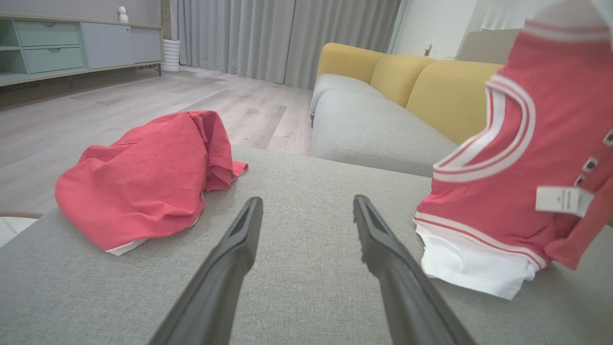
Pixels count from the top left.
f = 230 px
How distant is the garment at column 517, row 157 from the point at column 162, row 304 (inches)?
Roughly 15.3in.

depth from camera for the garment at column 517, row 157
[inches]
Roughly 10.1in.

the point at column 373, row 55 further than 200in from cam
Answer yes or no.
No.

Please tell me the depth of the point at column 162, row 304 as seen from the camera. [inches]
Roughly 7.6in.

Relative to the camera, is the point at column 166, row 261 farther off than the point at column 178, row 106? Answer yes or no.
No.

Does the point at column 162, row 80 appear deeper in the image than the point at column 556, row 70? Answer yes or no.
Yes.

